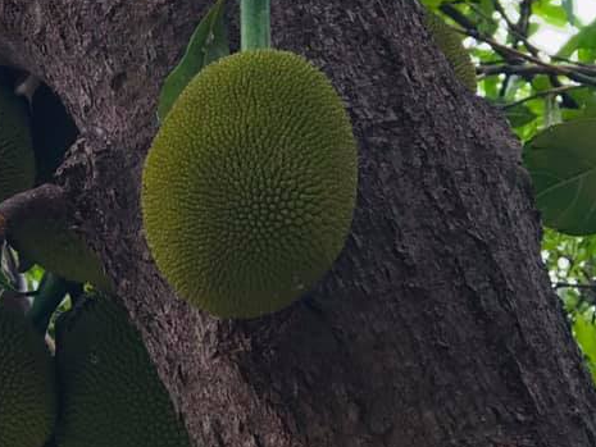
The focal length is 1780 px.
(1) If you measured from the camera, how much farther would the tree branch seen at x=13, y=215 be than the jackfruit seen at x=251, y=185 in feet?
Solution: 0.7 feet farther.
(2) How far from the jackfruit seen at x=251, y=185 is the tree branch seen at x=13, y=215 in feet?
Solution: Straight line: 1.0 feet.
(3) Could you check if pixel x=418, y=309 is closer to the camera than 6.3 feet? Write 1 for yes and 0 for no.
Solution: 1
